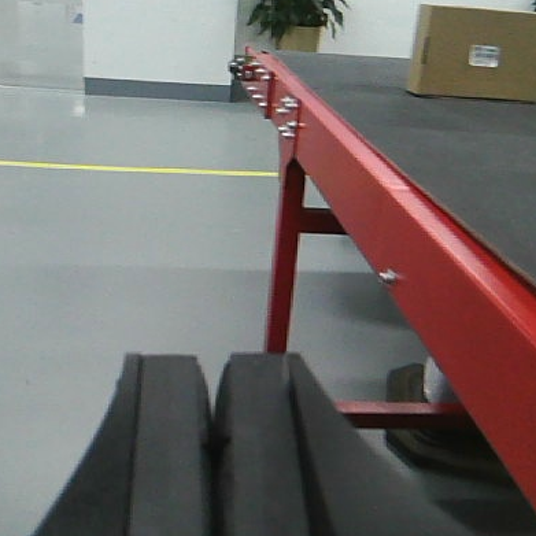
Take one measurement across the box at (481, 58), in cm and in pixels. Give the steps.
Real size ≈ 14.8 cm
Edge pixels: (479, 96), (485, 9)
Apparent size = √((485 − 479)² + (96 − 9)²) = 87 px
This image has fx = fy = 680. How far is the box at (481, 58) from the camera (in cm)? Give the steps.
Distance = focal length × real size / apparent size = 680 × 14.8 / 87 = 115.7 cm
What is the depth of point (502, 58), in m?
1.209
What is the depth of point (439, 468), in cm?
143.2
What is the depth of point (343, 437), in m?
0.101
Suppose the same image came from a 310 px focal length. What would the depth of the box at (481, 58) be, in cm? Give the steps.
Distance = focal length × real size / apparent size = 310 × 14.8 / 87 = 52.7 cm
